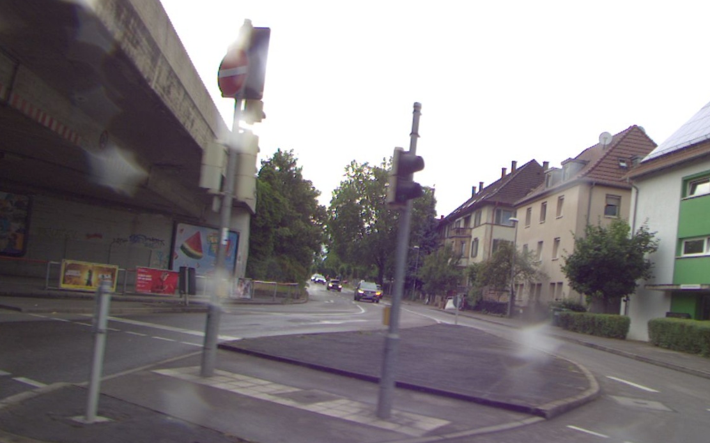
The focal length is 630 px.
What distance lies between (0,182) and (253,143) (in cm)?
2584

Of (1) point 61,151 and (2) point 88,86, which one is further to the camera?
(1) point 61,151

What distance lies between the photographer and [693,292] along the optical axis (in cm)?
2675

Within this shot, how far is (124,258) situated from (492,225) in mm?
37174

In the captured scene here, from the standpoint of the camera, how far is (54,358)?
26.2 ft

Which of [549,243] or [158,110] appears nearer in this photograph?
[158,110]

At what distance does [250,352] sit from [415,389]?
9.41ft

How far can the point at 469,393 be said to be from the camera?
816 centimetres

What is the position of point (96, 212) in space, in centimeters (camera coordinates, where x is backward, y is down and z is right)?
(-3223, -35, -1243)

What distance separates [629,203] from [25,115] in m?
36.0

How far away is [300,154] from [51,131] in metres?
33.1

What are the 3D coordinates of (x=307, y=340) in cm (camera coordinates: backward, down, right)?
(-1207, 221, -91)

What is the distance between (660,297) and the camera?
29371 millimetres

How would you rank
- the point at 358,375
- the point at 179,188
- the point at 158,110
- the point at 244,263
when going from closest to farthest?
the point at 358,375
the point at 158,110
the point at 179,188
the point at 244,263

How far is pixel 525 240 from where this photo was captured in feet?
162

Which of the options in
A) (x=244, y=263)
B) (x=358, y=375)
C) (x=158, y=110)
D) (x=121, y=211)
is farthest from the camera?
(x=244, y=263)

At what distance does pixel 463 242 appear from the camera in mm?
66407

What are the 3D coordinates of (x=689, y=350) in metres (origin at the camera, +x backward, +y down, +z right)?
(-21.22, 4.40, 11.95)

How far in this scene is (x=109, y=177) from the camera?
909 inches

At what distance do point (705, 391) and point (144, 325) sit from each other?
39.1 ft

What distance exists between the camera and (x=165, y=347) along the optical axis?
33.0 ft

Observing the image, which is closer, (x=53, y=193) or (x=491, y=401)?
(x=491, y=401)

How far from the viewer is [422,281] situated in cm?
6488
